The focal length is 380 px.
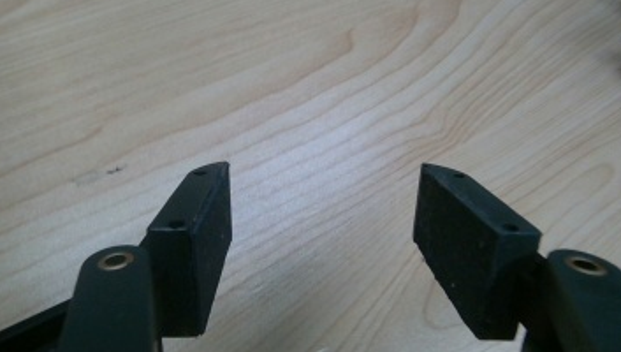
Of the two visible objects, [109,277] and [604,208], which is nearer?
[109,277]

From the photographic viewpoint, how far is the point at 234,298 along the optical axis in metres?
0.123

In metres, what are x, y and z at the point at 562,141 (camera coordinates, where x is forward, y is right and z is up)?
(0.189, 0.120, 0.016)

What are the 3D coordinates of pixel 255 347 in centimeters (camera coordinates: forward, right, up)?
(11.8, -1.7, -5.3)

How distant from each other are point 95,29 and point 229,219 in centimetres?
13.2

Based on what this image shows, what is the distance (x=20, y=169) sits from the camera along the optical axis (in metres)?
0.131

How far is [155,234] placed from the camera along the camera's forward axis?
6.9cm

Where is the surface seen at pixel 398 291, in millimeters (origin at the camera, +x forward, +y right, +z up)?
(136, 31, -40)

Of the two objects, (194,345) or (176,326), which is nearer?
(176,326)

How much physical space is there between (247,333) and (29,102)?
0.125 meters

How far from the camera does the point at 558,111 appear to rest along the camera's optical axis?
0.200 metres

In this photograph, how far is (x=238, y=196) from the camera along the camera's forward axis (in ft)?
0.467

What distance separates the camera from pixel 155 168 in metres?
0.142

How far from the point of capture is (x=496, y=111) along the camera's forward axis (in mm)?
191

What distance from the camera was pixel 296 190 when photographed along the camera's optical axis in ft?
0.486

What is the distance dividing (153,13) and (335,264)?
0.497ft

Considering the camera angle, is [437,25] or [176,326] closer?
[176,326]

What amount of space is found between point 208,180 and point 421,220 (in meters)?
0.055

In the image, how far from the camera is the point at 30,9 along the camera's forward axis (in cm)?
17.2

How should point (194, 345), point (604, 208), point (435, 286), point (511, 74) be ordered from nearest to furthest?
point (194, 345) < point (435, 286) < point (604, 208) < point (511, 74)

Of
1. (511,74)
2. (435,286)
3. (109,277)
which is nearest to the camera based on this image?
(109,277)

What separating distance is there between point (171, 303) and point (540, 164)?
0.171m

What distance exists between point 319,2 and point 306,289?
160 mm
